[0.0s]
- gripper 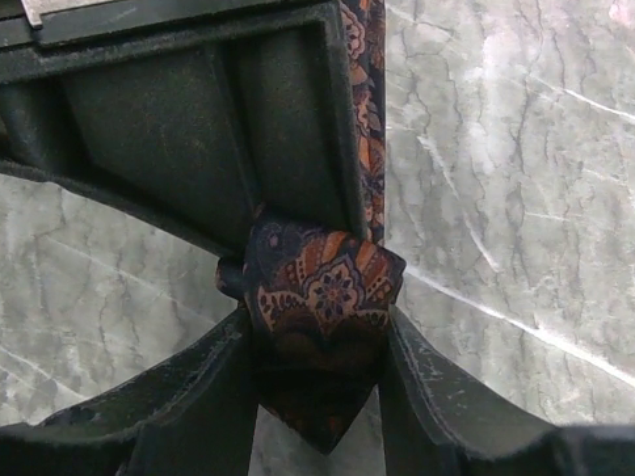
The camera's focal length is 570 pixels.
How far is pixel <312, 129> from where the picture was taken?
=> 11.7 cm.
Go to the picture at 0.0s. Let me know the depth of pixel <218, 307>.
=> 16.2 cm.
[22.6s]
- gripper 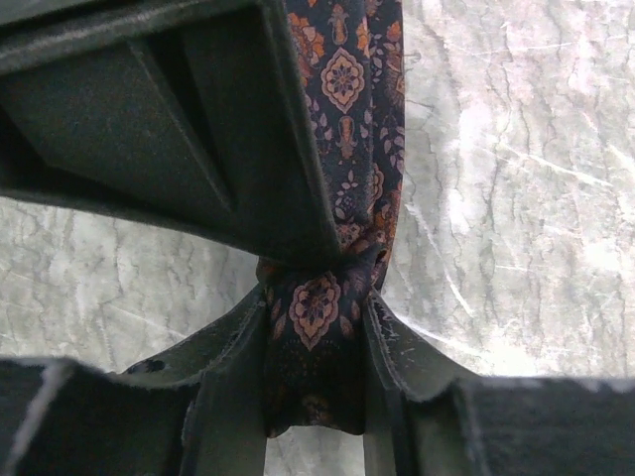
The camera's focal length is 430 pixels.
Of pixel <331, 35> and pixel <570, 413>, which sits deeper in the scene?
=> Pixel <331, 35>.
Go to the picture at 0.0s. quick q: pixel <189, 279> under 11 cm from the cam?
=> No.
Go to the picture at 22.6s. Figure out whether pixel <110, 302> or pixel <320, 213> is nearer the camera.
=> Pixel <320, 213>.
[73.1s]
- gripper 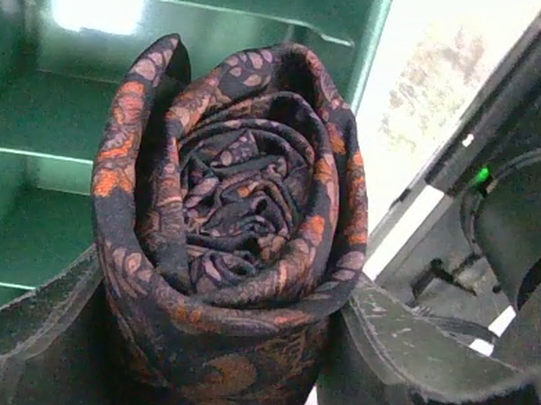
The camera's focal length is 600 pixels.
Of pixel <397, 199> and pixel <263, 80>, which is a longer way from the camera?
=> Pixel <397, 199>.
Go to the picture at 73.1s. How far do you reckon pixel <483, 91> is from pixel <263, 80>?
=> 17.2 cm.
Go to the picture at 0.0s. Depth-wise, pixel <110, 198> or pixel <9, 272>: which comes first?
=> Pixel <110, 198>.
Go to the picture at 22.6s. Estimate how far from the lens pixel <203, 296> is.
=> 15.7 cm.
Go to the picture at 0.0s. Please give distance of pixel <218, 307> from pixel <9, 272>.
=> 6.1 cm.
